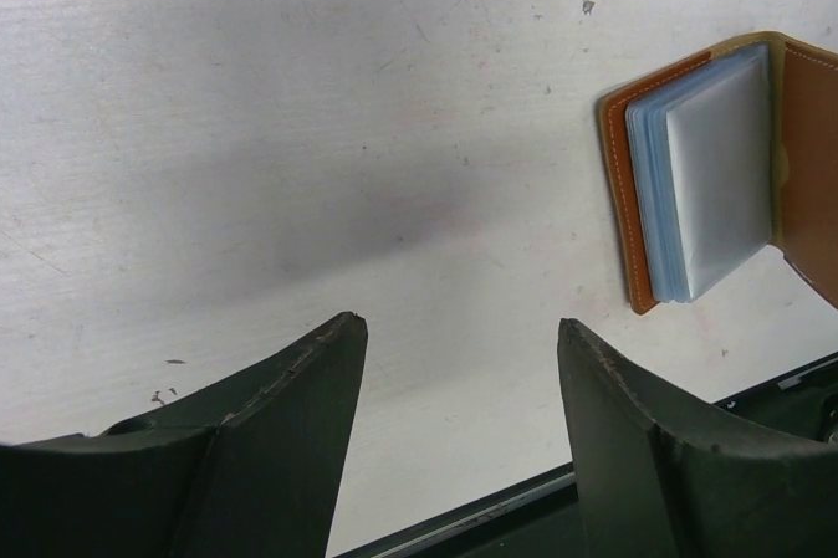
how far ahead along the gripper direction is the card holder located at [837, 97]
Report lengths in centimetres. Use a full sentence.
Depth-wise, along the approach, the card holder located at [837, 97] lies in front of the fingers by 8.1 cm.
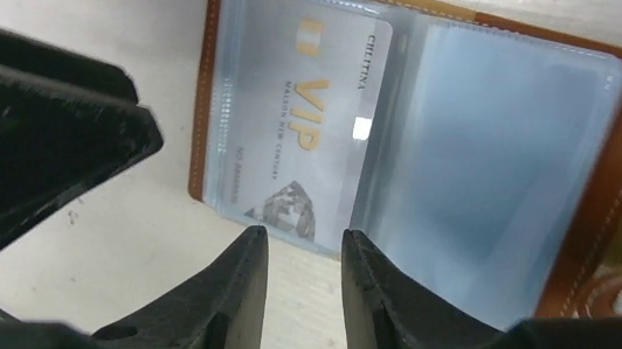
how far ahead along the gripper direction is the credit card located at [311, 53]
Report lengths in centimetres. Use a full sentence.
Depth-wise, along the approach, the credit card located at [311, 53] lies in front of the fingers by 6.4 cm.
